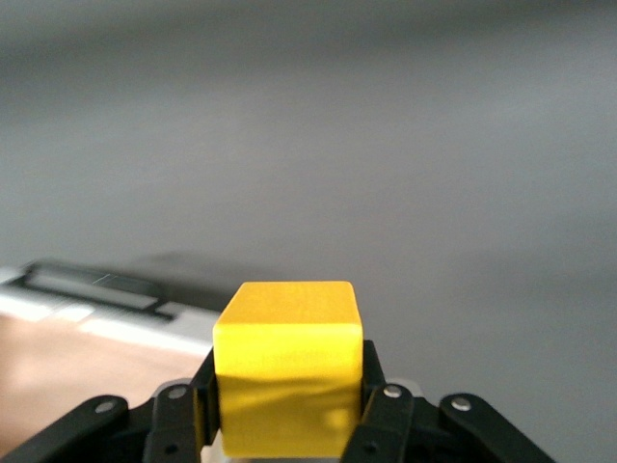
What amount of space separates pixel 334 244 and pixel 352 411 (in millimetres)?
373

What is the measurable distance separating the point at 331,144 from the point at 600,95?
305 millimetres

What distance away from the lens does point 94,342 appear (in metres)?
0.443

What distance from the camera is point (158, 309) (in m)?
0.412

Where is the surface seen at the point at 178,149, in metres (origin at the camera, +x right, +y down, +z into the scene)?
(-0.176, -0.112, 0.494)

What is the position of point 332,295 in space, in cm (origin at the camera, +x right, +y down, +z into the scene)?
(0.8, 2.4, 14.5)

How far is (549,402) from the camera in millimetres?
489

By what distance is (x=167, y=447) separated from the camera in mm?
86

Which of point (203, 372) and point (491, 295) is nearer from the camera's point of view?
point (203, 372)

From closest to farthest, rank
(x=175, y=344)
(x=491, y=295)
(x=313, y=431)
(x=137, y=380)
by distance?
(x=313, y=431) < (x=175, y=344) < (x=137, y=380) < (x=491, y=295)

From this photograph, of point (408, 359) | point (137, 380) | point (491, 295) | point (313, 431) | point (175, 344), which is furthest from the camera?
point (408, 359)

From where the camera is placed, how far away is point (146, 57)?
1.566ft

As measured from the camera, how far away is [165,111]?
48.7cm

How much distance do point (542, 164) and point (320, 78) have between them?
0.282 meters

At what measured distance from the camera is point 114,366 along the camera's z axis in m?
0.444

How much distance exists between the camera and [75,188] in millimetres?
528

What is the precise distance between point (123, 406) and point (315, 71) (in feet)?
1.394

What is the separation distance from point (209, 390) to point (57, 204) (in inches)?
21.16

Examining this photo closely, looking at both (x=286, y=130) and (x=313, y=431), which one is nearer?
(x=313, y=431)

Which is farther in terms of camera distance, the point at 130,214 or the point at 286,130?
the point at 130,214

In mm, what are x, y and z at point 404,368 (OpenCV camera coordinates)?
(128, 186, 509)

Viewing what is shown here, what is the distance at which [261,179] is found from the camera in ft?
1.596

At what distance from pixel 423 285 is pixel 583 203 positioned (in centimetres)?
21.0
